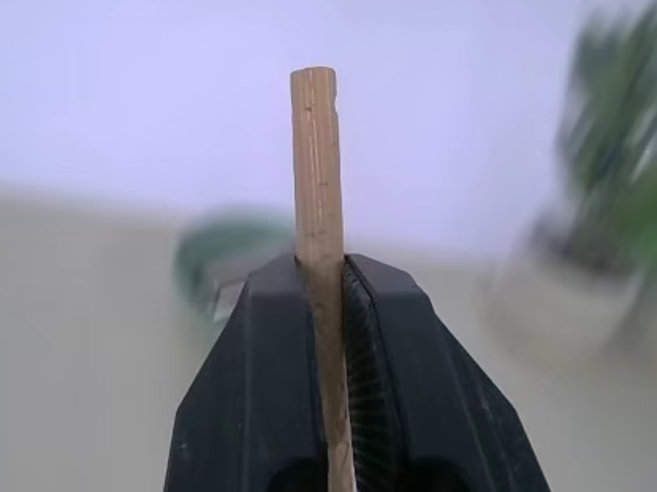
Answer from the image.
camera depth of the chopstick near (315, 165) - 97 mm.
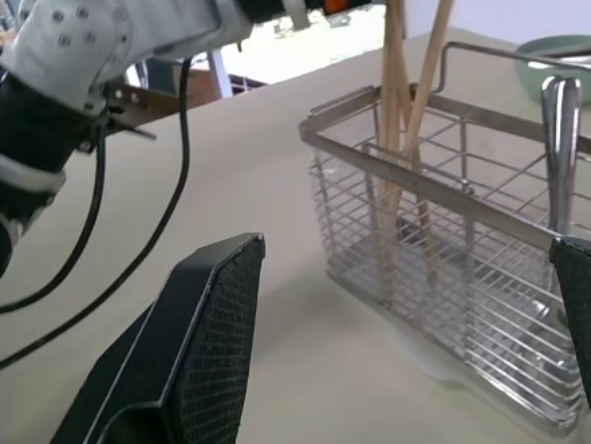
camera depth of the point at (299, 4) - 275 mm.
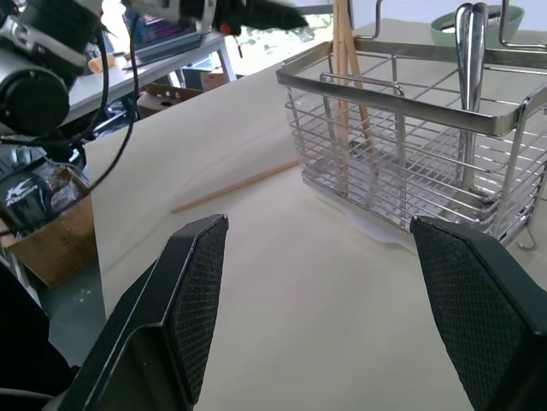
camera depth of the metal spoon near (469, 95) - 237 mm.
